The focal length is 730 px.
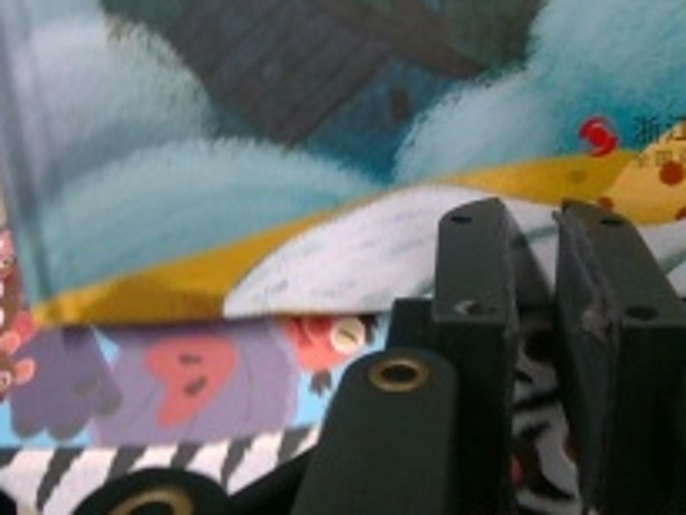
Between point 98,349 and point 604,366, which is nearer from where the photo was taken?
point 604,366

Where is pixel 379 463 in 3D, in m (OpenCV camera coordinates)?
(0.003, 0.015, 0.054)

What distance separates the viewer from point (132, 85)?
5.13 inches

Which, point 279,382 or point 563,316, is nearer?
point 563,316

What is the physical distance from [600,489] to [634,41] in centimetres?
7.1

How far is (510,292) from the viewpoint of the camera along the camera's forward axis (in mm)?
74

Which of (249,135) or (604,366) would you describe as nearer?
(604,366)

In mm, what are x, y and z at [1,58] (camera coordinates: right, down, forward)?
(-59, -35, 136)

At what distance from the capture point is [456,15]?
0.375 ft

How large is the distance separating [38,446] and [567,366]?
3.40 inches

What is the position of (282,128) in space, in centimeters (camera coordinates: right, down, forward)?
(-1.0, -2.2, 12.4)

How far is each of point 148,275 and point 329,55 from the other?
0.05 meters

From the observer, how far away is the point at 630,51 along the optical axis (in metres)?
0.11

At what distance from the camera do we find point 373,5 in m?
0.12

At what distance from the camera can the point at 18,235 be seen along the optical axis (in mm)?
137

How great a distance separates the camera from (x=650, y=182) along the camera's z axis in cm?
11.0

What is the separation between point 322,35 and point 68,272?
0.06 metres

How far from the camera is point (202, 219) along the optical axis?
0.13m

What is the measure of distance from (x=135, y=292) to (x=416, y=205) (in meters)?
0.05

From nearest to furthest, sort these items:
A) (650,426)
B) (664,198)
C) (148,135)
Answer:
(650,426) < (664,198) < (148,135)

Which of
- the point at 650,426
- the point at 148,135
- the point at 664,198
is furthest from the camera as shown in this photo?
the point at 148,135

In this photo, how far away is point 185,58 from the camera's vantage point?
0.418 ft
